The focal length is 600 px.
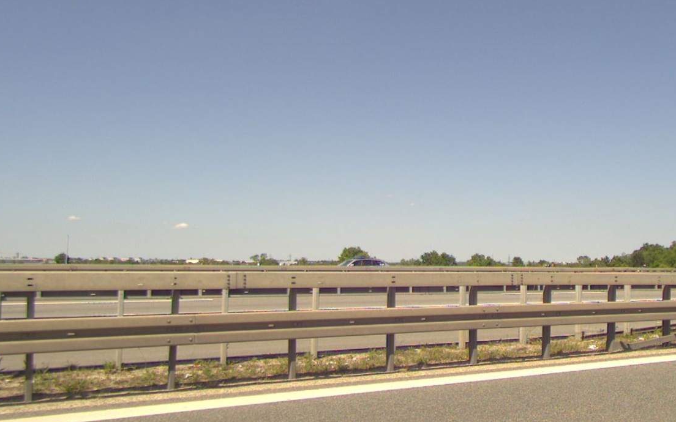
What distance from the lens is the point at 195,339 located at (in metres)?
6.48

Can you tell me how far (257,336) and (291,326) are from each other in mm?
394

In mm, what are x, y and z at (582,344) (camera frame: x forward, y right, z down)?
(9815, 4135, 2174)

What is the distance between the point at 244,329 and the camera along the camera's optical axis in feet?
21.8

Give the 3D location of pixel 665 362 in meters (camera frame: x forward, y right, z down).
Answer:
(7.42, 4.26, 1.89)

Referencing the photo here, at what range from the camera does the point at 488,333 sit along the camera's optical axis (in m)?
11.7

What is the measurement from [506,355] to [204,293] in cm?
431

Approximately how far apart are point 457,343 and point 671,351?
10.7ft

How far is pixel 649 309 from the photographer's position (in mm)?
9188

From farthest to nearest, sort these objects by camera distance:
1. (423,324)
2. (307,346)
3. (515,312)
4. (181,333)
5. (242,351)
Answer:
(242,351) > (307,346) > (515,312) > (423,324) > (181,333)

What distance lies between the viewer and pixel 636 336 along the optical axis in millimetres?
10805

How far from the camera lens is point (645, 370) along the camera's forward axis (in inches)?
273

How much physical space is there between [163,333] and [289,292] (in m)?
1.56

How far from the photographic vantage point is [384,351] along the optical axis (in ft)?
30.0

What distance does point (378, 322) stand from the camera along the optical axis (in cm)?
735

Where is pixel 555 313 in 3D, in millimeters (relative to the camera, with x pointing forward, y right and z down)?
(8395, 3134, 1418)

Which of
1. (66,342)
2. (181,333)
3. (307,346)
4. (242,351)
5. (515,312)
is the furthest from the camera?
(242,351)

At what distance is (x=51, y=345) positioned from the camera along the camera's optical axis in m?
5.92

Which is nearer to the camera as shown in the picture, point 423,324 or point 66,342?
point 66,342

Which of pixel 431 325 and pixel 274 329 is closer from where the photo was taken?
pixel 274 329

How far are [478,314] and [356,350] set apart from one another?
7.25 ft

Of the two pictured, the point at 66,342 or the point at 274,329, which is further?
the point at 274,329

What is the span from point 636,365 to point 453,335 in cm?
476
